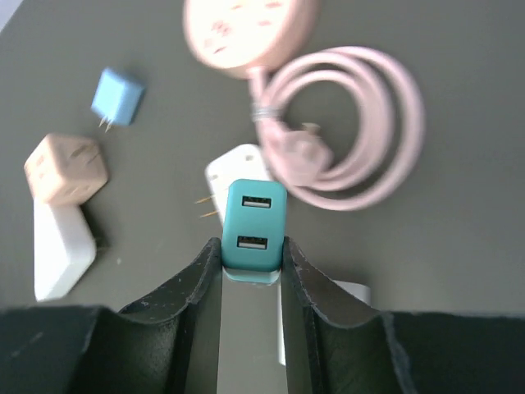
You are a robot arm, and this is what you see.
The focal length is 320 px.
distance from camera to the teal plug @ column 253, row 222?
Around 14 cm
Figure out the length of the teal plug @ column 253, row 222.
Around 5 cm
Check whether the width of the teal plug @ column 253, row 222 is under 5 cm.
Yes
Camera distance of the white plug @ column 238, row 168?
Around 25 cm
